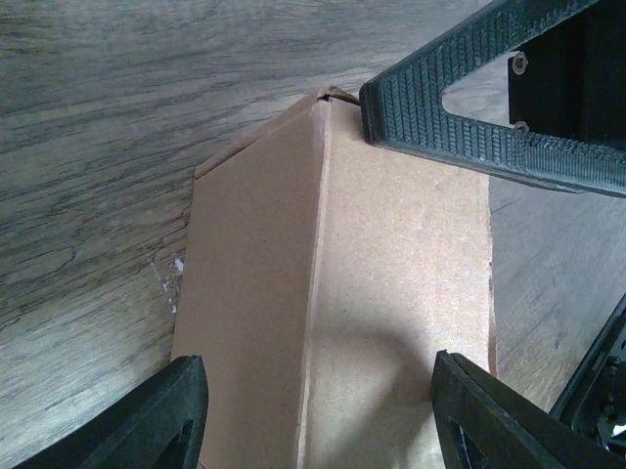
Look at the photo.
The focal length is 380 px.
Which sits closer to the camera, pixel (518,150) or pixel (160,335), in this frame?
A. pixel (518,150) B. pixel (160,335)
Answer: A
Pixel (175,107) or pixel (358,138): which one is farther away from the camera?
A. pixel (358,138) B. pixel (175,107)
Answer: B
Is pixel (54,105) located more distant from the camera compared to pixel (454,56)?
A. Yes B. No
Answer: A
what's the real distance pixel (175,107) to pixel (358,138)
A. 162 mm B. 112 mm
Answer: B
